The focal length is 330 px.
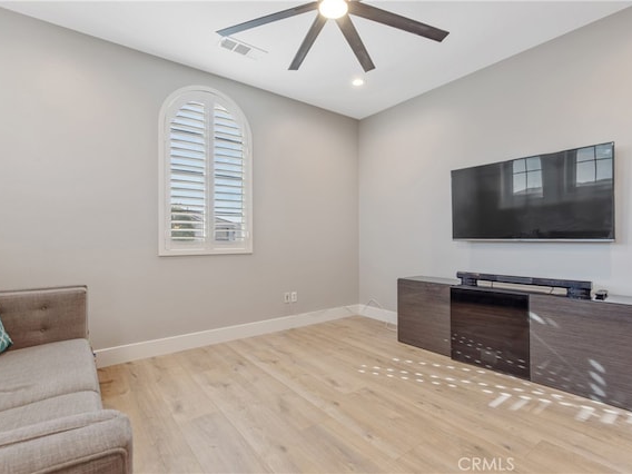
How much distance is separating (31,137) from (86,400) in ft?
7.51

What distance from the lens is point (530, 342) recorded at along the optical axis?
247 centimetres

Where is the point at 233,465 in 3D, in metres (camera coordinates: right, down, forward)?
(-0.40, 1.12, 1.61)

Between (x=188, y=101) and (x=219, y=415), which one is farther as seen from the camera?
(x=188, y=101)

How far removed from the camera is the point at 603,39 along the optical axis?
2482 mm

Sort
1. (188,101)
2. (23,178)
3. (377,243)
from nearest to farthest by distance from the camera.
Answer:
(23,178)
(188,101)
(377,243)

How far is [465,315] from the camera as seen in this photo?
2.90m

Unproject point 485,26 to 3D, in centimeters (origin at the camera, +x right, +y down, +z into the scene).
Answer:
(137, -169, 259)

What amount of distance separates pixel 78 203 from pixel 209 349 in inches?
68.4

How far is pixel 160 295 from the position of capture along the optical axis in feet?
10.3

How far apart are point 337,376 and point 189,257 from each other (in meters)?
1.84

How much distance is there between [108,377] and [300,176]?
2.79 meters

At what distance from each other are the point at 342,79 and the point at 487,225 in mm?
2123

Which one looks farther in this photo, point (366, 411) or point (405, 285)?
point (405, 285)

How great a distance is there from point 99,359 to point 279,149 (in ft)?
9.02

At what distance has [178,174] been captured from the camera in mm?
3227

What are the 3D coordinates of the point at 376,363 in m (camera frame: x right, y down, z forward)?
(0.54, 1.11, 2.86)

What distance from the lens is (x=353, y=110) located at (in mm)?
4359

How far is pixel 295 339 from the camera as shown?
352cm

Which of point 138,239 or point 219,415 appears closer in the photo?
point 219,415

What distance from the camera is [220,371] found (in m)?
2.73

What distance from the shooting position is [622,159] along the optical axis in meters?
2.39

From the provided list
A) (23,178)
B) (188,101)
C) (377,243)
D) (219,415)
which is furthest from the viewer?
(377,243)
